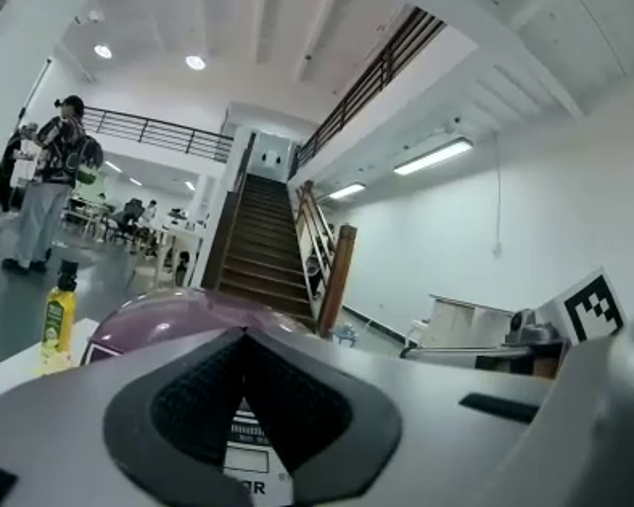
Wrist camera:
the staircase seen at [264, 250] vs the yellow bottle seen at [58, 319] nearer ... The yellow bottle
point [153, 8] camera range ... 306 centimetres
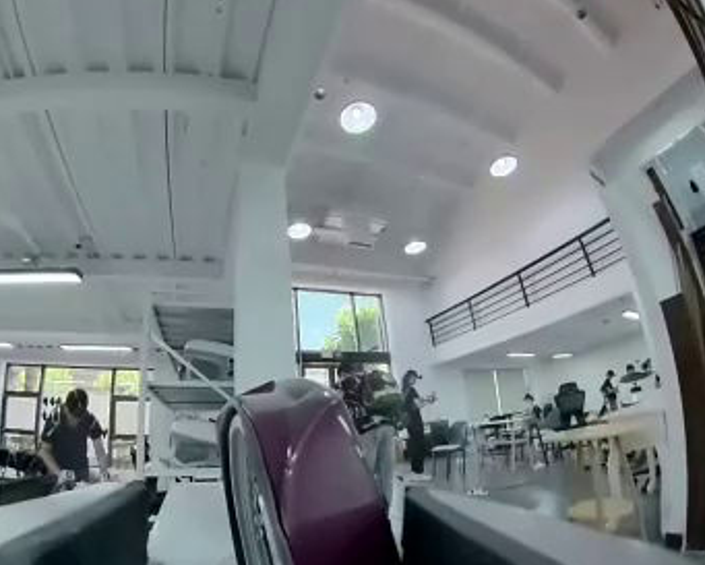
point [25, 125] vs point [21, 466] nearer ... Point [25, 125]
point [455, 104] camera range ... 570 centimetres
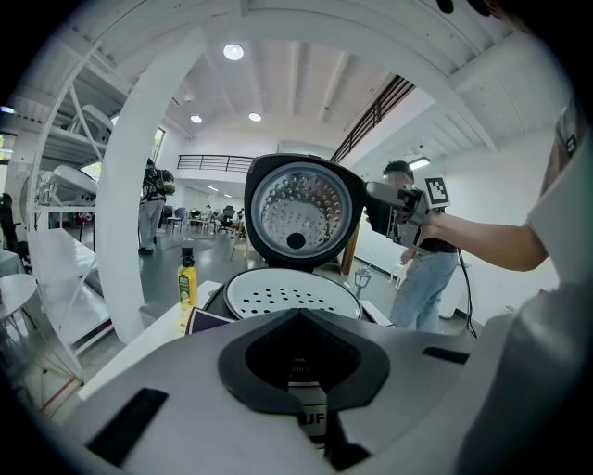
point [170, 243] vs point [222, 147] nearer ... Point [170, 243]
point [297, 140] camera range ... 597 centimetres
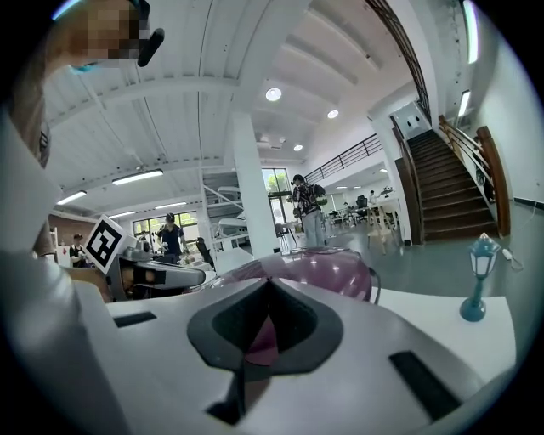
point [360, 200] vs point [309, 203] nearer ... Point [309, 203]
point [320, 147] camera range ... 704 centimetres
